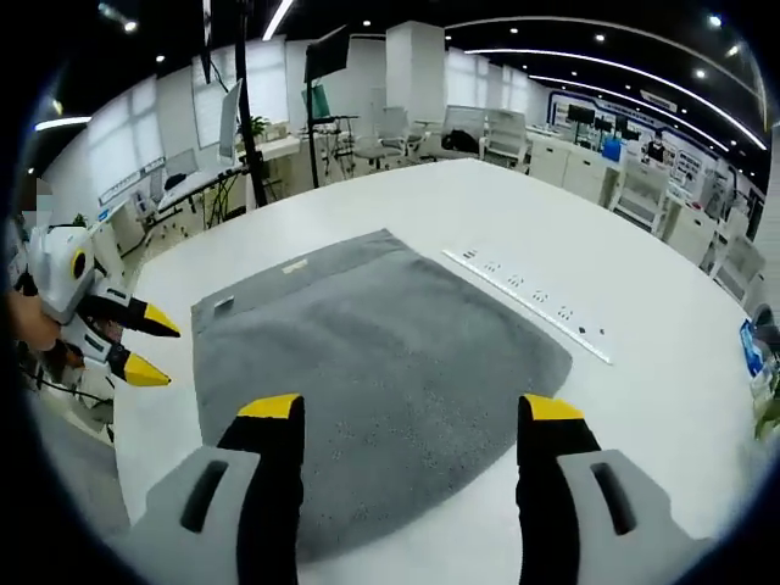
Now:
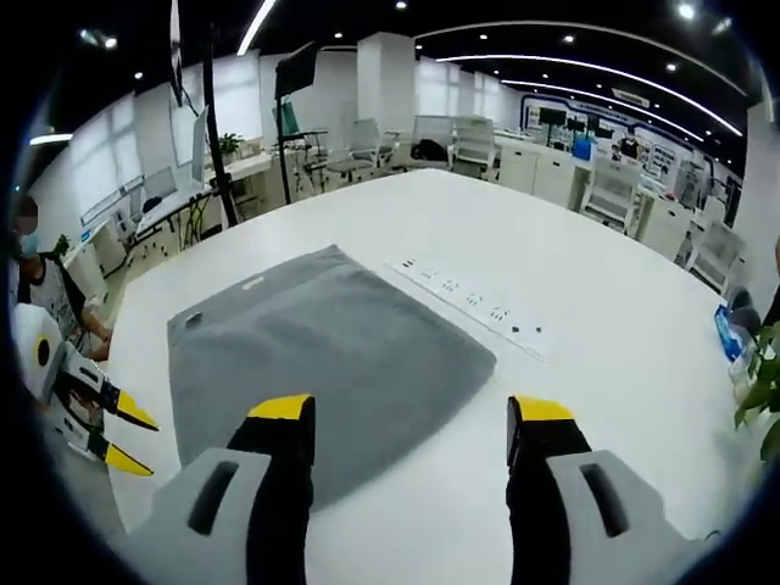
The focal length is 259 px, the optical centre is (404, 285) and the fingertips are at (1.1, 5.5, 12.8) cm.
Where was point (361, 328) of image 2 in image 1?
[427, 321]
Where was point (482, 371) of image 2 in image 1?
[557, 372]
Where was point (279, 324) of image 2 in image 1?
[328, 314]
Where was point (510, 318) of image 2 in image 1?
[575, 318]
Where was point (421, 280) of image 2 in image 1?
[485, 273]
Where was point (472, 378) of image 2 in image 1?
[549, 381]
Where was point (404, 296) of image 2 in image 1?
[473, 289]
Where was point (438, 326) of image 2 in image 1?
[512, 322]
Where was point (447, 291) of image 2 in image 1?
[514, 287]
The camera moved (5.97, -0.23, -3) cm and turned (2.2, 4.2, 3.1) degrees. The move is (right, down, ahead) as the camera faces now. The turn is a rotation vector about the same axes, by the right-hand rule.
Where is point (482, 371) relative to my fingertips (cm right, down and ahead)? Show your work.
Match in image 1: (557, 372)
Lens distortion: too large to triangulate
Estimated depth ≈ 25.6 cm
Right of the camera ≈ 8.3 cm
Down from the camera ≈ 9.1 cm
From the fingertips = (right, down, depth) - fingertips = (8.3, 9.1, 25.6) - (1.1, 5.5, 12.8) = (7.2, 3.6, 12.8) cm
Between the fingers? no
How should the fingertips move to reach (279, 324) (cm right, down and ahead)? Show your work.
Match in image 1: (328, 314)
Lens distortion: too large to triangulate
Estimated depth ≈ 31.1 cm
Right of the camera ≈ -16.5 cm
Down from the camera ≈ 5.2 cm
From the fingertips = (right, down, depth) - fingertips = (-16.5, 5.2, 31.1) - (1.1, 5.5, 12.8) = (-17.6, -0.3, 18.3) cm
Between the fingers? no
